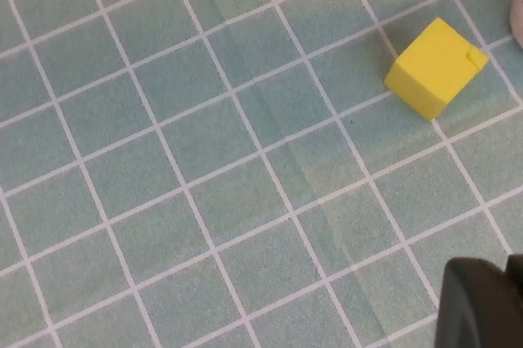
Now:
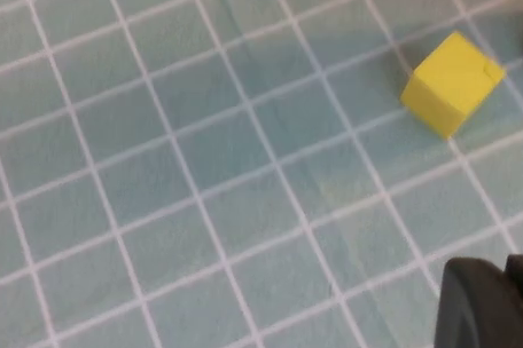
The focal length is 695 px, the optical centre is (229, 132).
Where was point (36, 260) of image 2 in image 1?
[30, 253]
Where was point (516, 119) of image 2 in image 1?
[501, 98]
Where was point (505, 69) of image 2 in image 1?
[490, 49]
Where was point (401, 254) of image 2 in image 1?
[386, 237]
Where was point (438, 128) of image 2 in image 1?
[422, 112]
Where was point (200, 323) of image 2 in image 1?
[191, 310]
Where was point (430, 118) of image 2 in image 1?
[413, 101]
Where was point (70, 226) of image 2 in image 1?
[61, 219]
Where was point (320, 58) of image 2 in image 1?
[303, 42]
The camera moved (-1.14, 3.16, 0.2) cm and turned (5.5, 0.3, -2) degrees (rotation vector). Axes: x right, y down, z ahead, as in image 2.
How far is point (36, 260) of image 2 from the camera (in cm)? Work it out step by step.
Match in image 1: (30, 253)
Lens distortion: small
Without the rotation = (30, 253) rotated by (-5.5, -0.3, 2) degrees = (16, 316)
Parallax in y = 316 - 260 = 56 px
Pixels from centre = 316 - 132 = 184 px
Depth = (focal length * move down - pixels from centre * move ahead) / parallax = (695 * 3.16 - 184 * 0.2) / 56 = (2196.2 - 36.8) / 56 = 2159.4 / 56 = 38.6 cm
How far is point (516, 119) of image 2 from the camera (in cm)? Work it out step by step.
Match in image 1: (501, 98)
Lens distortion: small
Without the rotation = (501, 98) rotated by (-5.5, -0.3, 2) degrees = (497, 174)
Parallax in y = 174 - 119 = 55 px
Pixels from centre = 174 - 132 = 42 px
Depth = (focal length * move down - pixels from centre * move ahead) / parallax = (695 * 3.16 - 42 * 0.2) / 55 = (2196.2 - 8.4) / 55 = 2187.8 / 55 = 39.8 cm
